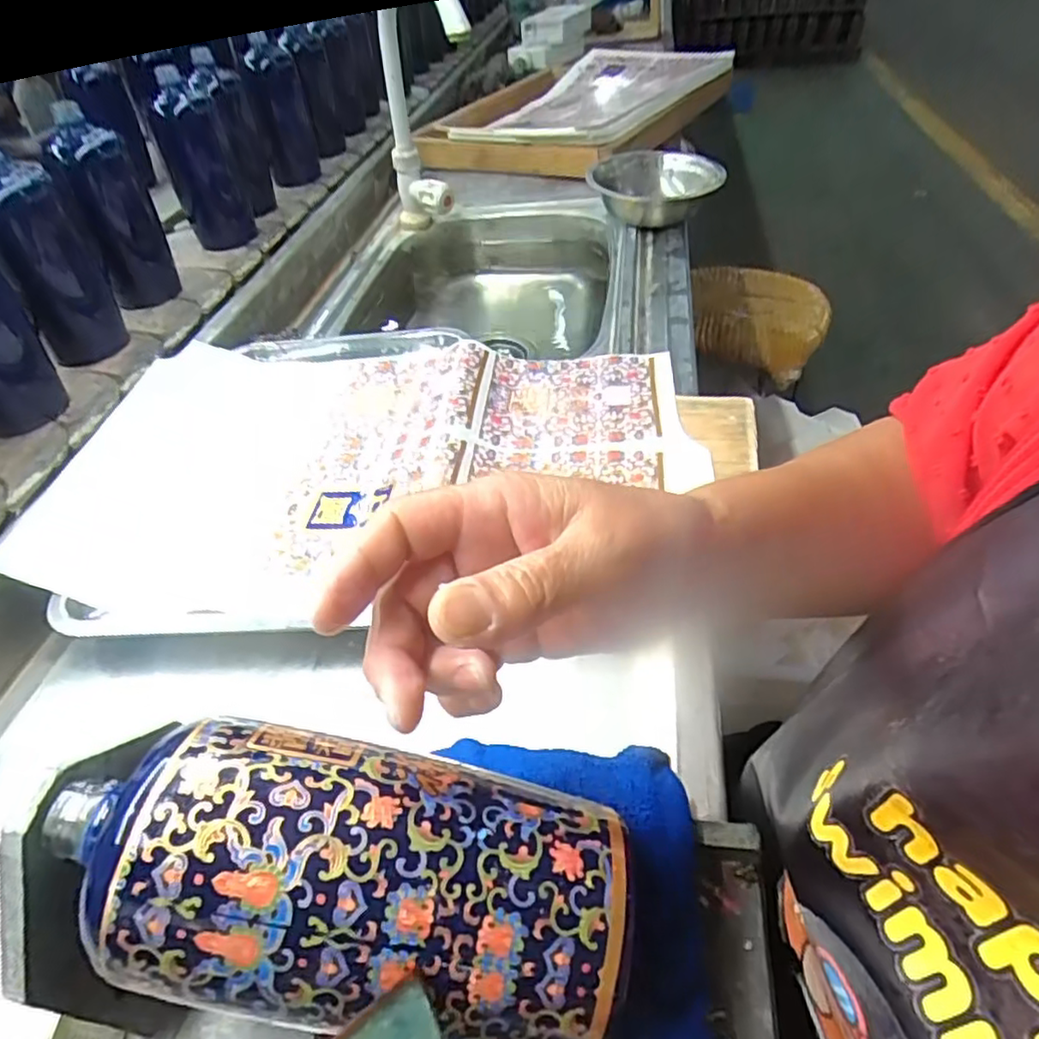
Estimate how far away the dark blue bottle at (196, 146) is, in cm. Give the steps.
Edges: (164, 65), (232, 249)
Actual span ≈ 24.8 cm
Span in pixels = √((232 − 164)² + (249 − 65)²) = 196 px
Focal length ≈ 650 px
Depth = focal length × actual span ÷ span in pixels = 650 × 24.8 ÷ 196 = 82.2 cm
